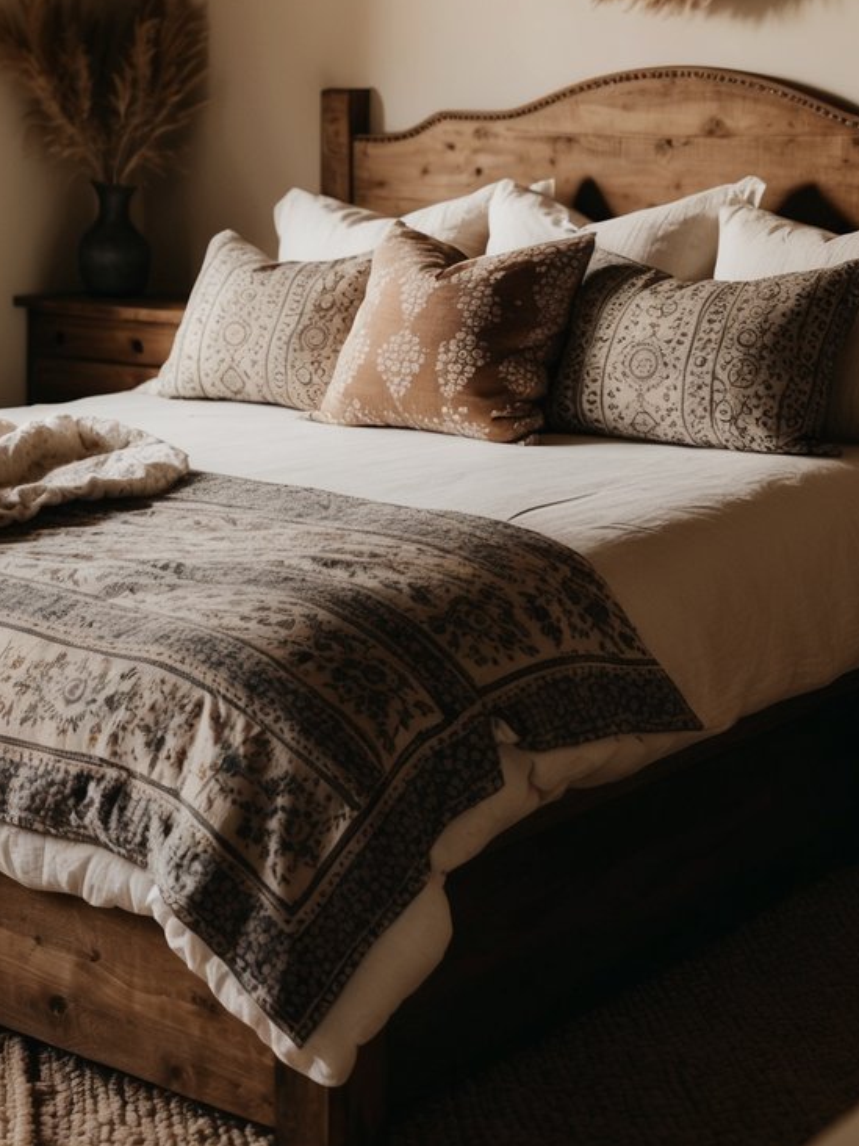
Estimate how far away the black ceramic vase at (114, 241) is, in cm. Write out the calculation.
Opposite edges: (113, 184), (113, 299)
Actual size ~ 28.0 cm
Size in the image = 299 - 184 = 115 px
Focal length ~ 2060 px
Distance from the camera = focal length * actual size / size in the image = 2060 * 28.0 / 115 = 501.6 cm
